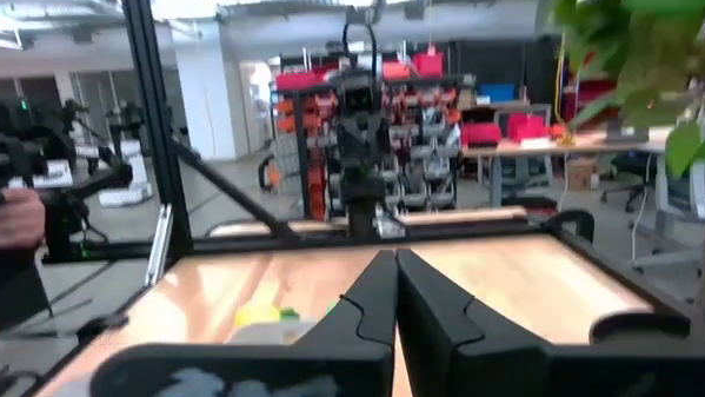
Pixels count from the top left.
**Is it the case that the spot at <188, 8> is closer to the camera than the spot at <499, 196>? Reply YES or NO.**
NO

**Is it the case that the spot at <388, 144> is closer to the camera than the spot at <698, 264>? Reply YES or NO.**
YES

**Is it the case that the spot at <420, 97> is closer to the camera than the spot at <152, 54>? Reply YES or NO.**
NO

